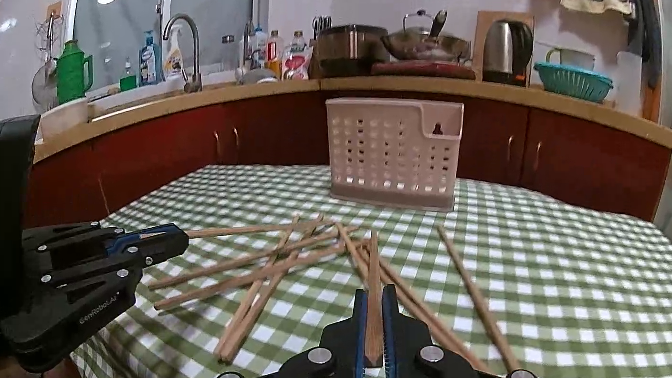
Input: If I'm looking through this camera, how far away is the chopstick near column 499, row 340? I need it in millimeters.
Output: 185 mm
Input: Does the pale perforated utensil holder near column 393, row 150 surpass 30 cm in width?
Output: no
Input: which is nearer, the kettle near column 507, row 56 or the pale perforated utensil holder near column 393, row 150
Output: the pale perforated utensil holder
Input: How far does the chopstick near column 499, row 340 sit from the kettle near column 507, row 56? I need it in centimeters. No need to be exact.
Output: 84 cm
